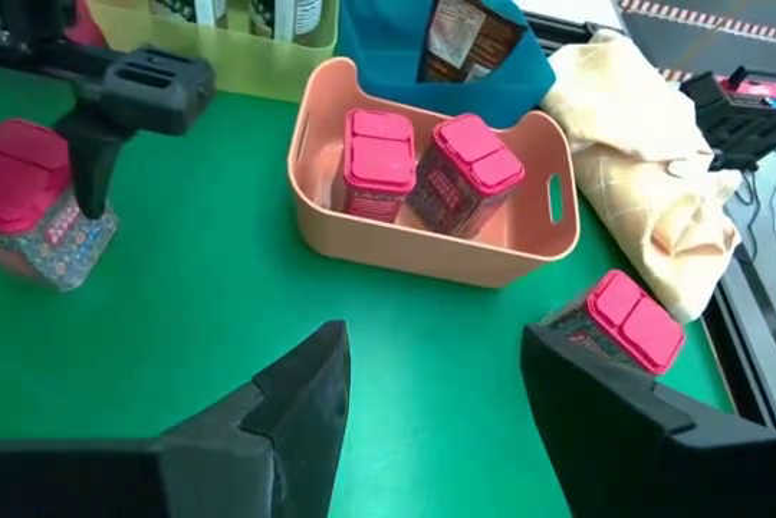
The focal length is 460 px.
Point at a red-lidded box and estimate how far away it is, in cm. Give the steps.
Location: (614, 323)
Edge pixels: (582, 298), (676, 354)
Apparent size = sqrt((676 - 582)^2 + (354 - 298)^2) = 109 px
True size ≈ 6.9 cm
Depth = focal length * true size / apparent size = 460 * 6.9 / 109 = 29.1 cm
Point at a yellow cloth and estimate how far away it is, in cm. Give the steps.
Location: (624, 114)
Edge pixels: (568, 47), (722, 272)
Apparent size = sqrt((722 - 568)^2 + (272 - 47)^2) = 273 px
True size ≈ 27.6 cm
Depth = focal length * true size / apparent size = 460 * 27.6 / 273 = 46.5 cm
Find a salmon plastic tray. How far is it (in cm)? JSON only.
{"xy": [525, 238], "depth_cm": 38.7}
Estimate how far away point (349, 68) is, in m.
0.351
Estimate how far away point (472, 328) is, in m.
0.360
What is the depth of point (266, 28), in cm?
37.5
